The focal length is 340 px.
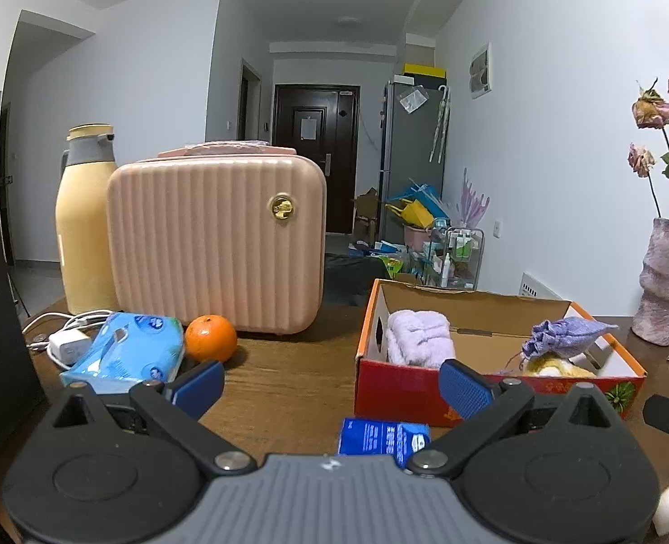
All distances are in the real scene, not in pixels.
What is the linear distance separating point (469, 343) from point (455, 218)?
2.17 metres

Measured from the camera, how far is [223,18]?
2094mm

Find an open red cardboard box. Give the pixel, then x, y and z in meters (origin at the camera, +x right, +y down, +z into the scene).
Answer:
(398, 391), at (0.056, 0.104, 0.278)

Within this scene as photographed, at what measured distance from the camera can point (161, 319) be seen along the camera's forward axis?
33.7 centimetres

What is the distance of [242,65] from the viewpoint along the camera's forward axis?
2801mm

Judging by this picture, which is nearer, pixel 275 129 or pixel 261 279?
pixel 261 279

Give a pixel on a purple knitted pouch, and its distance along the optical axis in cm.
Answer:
[565,335], 28.3 cm

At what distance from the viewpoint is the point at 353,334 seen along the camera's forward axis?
46.4 centimetres

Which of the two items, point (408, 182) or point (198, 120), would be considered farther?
point (408, 182)

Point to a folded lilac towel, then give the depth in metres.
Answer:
(420,341), 0.301 metres

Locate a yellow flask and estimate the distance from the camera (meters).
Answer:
(84, 222), 0.393 meters

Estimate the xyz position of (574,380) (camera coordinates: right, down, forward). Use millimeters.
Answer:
(223, 99, 244)

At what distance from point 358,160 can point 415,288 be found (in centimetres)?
422.1

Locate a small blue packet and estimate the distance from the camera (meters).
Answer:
[382, 436], 0.244 meters

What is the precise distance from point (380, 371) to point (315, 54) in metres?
4.70

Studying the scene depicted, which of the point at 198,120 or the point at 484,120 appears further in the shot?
the point at 198,120

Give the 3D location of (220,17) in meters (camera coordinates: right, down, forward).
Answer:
(-0.919, -2.077, 2.060)

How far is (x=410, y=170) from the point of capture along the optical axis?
2.78 metres

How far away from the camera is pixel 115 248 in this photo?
38.7 centimetres

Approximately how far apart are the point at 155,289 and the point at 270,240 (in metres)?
0.17

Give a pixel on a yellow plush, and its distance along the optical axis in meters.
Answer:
(555, 369), 0.282 meters

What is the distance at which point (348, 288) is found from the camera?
3.856 feet

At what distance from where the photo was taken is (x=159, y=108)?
7.211 ft
